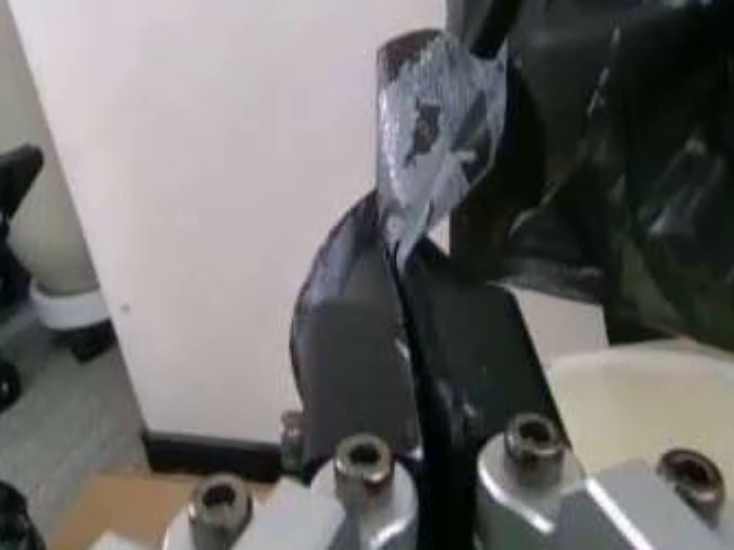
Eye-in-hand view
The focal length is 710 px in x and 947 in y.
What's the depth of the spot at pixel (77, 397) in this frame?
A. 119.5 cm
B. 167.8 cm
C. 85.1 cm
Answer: A
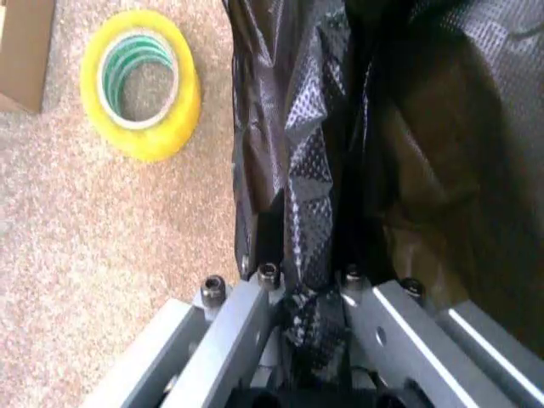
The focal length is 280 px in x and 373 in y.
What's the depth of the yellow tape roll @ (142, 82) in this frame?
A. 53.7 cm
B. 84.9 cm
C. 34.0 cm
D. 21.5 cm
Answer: C
